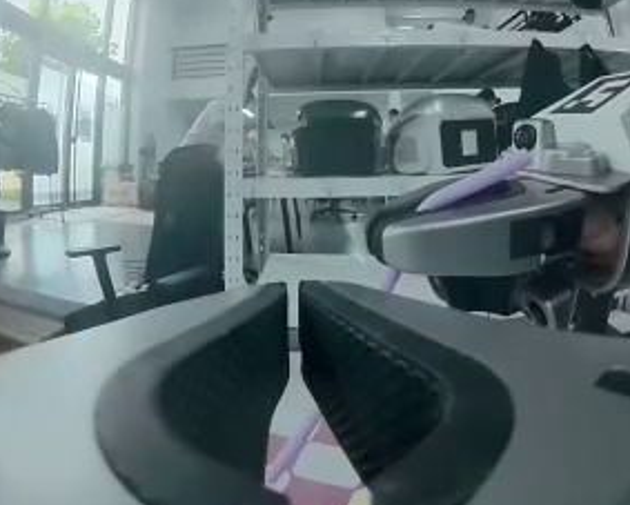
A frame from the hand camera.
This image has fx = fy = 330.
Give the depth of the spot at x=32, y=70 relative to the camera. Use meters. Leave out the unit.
3.10
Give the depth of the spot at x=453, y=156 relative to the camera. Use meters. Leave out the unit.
0.97
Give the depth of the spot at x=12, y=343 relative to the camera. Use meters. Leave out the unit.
1.40
